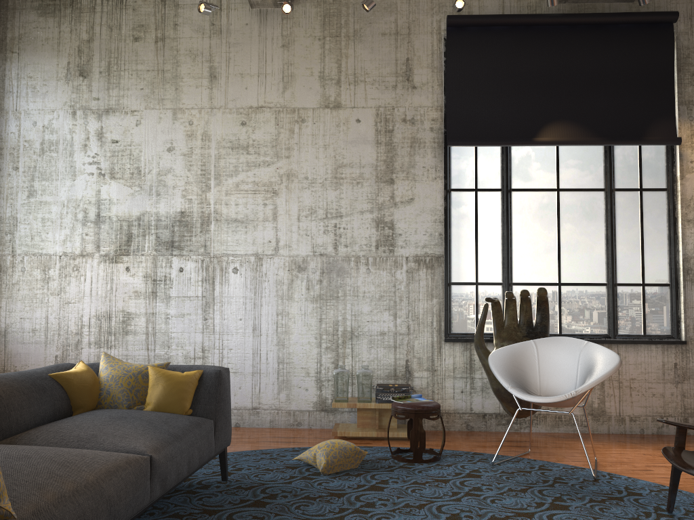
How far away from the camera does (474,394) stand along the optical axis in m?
6.37

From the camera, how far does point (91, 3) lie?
6872 mm

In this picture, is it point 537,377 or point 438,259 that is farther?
point 438,259

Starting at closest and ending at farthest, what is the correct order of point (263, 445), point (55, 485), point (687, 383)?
point (55, 485) < point (263, 445) < point (687, 383)

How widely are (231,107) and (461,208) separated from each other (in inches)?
110

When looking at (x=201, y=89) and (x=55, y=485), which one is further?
(x=201, y=89)

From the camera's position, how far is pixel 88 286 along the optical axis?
6.64 metres

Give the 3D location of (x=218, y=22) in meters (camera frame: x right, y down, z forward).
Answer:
(-1.45, -2.91, 6.78)

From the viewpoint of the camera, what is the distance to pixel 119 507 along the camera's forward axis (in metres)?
2.54

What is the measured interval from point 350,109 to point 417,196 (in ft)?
4.01

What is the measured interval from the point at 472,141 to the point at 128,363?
13.9 feet

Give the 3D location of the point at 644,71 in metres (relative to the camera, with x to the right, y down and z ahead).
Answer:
(3.21, -2.25, 6.49)

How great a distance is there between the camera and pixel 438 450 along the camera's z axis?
5.37 metres

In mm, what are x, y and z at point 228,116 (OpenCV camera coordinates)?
(-1320, -1816, 6704)

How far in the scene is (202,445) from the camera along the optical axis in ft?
12.0

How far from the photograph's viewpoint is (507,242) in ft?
21.4

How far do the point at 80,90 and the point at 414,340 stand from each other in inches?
184

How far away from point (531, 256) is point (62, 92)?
18.3 ft

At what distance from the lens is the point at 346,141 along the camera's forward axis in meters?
6.62

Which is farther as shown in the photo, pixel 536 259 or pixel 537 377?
pixel 536 259

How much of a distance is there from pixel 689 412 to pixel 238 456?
15.2 feet

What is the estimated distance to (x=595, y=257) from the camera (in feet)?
21.4

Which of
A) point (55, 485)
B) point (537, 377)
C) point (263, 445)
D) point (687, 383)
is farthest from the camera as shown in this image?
point (687, 383)
